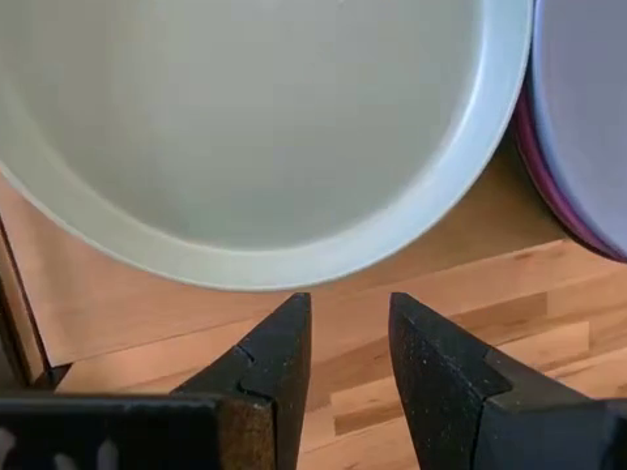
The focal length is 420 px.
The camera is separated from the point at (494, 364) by 2.7 inches.
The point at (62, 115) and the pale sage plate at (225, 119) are 2.2 inches apart.
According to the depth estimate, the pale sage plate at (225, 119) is 6.4 inches from the camera.
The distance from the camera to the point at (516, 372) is 2.6 inches.
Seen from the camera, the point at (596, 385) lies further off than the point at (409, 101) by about 11.0 inches.
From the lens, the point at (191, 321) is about 7.4 inches away.
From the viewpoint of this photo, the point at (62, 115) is 5.7 inches away.
